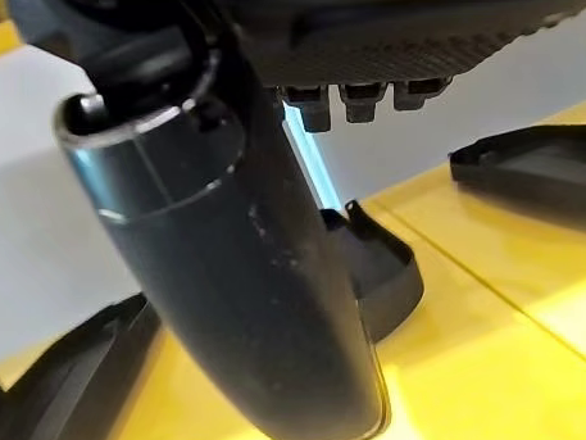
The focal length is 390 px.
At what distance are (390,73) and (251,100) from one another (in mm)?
33

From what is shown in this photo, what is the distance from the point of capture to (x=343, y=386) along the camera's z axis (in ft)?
0.246

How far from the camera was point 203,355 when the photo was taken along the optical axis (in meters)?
0.069

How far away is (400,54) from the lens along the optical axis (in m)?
0.068

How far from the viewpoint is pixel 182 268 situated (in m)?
0.060

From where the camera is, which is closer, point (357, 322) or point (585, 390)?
point (357, 322)

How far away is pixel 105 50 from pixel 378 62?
1.79 inches

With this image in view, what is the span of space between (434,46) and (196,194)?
0.155ft

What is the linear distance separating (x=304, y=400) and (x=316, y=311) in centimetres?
1.8

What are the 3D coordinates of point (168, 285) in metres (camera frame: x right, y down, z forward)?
(-0.020, 0.010, 0.062)

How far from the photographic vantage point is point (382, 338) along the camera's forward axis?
0.793 ft

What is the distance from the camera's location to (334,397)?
7.5 cm

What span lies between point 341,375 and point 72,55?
2.73 inches

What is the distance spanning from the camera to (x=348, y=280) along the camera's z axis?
3.08 inches

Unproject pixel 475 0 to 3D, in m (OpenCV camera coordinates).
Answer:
(0.026, -0.032, 0.053)

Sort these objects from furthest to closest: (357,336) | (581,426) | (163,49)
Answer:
1. (581,426)
2. (357,336)
3. (163,49)

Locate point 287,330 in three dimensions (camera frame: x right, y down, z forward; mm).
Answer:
(-1, 19, 67)

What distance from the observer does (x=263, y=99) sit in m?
0.065

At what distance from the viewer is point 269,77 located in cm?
7.6

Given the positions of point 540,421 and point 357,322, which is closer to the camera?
point 357,322

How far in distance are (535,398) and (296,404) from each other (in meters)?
0.160

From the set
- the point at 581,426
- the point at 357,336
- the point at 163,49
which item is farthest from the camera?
the point at 581,426

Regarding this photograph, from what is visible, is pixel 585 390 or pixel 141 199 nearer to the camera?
pixel 141 199
